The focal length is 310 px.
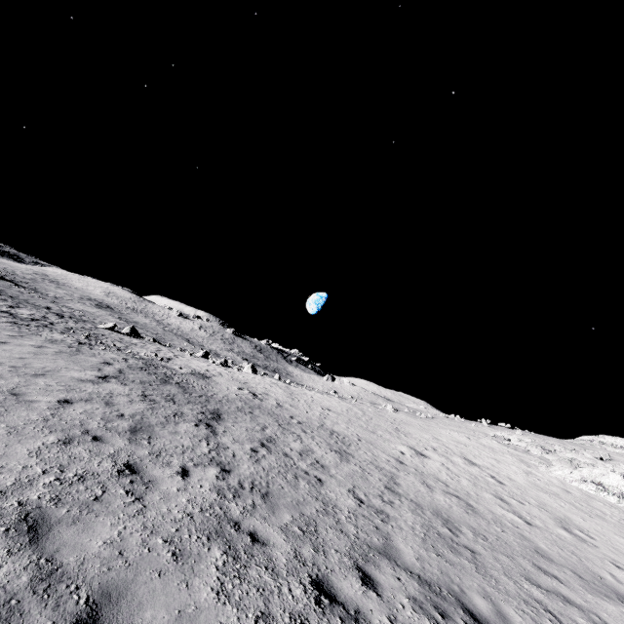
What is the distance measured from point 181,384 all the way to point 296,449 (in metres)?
7.71

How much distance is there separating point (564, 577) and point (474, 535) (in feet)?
6.66

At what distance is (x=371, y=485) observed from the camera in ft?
33.0

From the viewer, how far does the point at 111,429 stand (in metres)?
7.52

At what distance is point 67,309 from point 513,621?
5475 cm

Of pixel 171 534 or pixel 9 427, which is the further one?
pixel 9 427

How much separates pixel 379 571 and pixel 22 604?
516 cm

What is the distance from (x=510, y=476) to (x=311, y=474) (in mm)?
12441

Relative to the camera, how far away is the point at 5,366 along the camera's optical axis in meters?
9.32

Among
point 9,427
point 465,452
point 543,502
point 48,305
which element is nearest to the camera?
point 9,427

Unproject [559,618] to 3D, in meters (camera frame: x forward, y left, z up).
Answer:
(6.10, -4.83, -5.99)

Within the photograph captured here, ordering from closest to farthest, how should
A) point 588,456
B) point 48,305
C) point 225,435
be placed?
point 225,435 < point 588,456 < point 48,305

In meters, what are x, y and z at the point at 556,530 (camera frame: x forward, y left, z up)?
(10.75, -8.42, -7.54)

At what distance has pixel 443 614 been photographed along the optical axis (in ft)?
16.7

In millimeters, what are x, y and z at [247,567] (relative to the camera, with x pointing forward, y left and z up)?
(4598, 955, -3772)

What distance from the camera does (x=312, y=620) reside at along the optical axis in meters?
4.08

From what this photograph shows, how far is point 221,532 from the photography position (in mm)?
5184

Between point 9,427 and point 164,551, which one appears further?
point 9,427

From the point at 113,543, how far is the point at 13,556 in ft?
3.39

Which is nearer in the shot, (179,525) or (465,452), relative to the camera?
(179,525)

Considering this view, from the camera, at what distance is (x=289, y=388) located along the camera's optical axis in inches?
1128

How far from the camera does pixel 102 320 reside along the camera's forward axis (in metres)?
49.1

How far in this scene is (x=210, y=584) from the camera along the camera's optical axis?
4078mm
